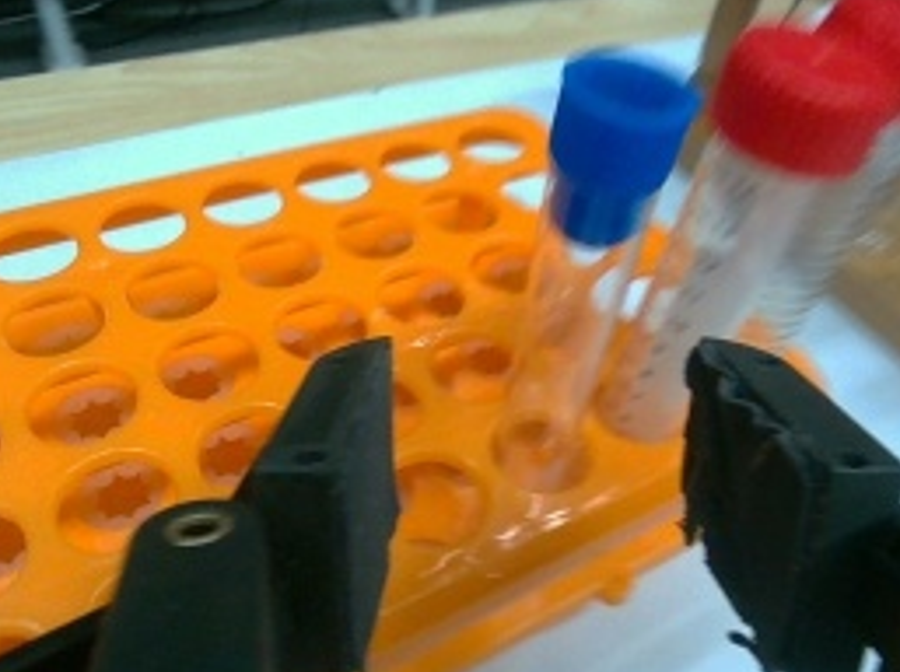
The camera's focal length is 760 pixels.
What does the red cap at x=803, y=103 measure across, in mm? Roughly 19 mm
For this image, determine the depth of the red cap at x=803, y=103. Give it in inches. Roughly 3.4 in
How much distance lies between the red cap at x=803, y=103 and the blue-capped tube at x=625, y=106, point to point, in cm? Roughly 2.0 cm
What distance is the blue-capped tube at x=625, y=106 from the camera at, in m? Roughly 0.085 m
